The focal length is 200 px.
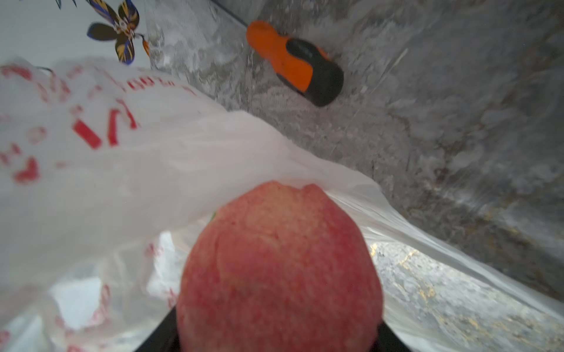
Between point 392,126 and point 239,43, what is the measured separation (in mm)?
187

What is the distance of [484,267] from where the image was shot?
0.368 ft

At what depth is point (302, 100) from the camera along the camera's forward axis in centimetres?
17.9

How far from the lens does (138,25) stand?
1.547 ft

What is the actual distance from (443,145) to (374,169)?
41 mm

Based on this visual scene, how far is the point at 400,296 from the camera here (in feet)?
0.482

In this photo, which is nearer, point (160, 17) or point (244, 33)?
point (244, 33)

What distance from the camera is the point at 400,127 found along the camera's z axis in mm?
129

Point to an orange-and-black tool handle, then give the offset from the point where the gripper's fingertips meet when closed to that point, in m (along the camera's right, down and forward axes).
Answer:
[293,64], offset (0.014, -0.123, 0.047)

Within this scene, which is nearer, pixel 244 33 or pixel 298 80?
pixel 298 80

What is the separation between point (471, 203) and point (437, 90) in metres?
0.063

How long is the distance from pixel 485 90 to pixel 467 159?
3.4 cm

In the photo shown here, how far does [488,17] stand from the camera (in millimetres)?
96

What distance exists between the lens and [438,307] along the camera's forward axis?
0.131 m

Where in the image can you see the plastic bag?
[122,183]

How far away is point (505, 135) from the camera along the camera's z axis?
99 mm

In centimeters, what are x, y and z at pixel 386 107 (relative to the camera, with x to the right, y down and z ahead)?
(7.6, -4.1, 13.3)

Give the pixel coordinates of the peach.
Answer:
[280, 267]

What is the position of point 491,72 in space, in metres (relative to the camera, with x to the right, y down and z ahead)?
(0.109, -0.047, 0.099)
